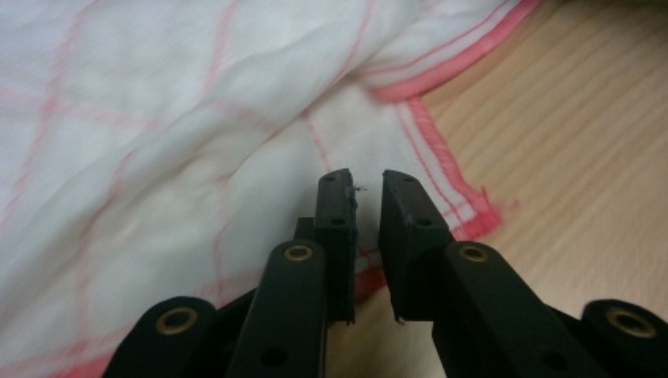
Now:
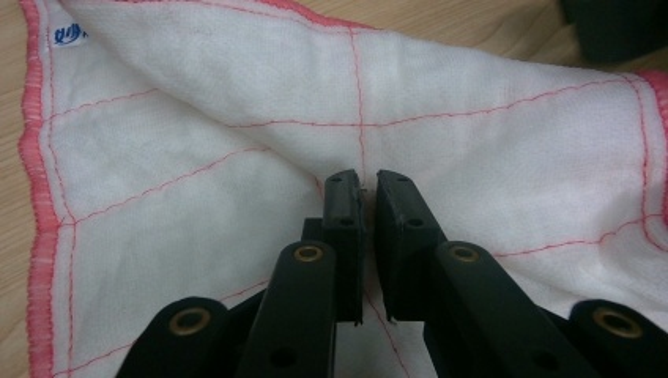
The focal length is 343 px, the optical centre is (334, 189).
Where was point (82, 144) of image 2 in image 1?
out of view
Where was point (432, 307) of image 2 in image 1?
on the gripper
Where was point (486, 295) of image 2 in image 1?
on the gripper
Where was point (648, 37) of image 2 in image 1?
moved
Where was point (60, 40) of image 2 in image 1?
out of view
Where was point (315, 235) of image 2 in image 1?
on the gripper
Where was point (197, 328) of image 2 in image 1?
on the gripper
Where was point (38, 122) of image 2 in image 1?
out of view
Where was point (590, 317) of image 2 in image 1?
on the gripper
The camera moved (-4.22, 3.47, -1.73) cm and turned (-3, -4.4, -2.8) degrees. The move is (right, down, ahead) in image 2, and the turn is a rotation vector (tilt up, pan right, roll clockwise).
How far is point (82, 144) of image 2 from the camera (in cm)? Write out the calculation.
Match in image 1: out of view, so can't triangulate
Depth ≈ 12.9 cm
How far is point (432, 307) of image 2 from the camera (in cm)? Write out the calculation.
Match in image 1: it moves with the camera, so can't triangulate
Depth ≈ 7.1 cm
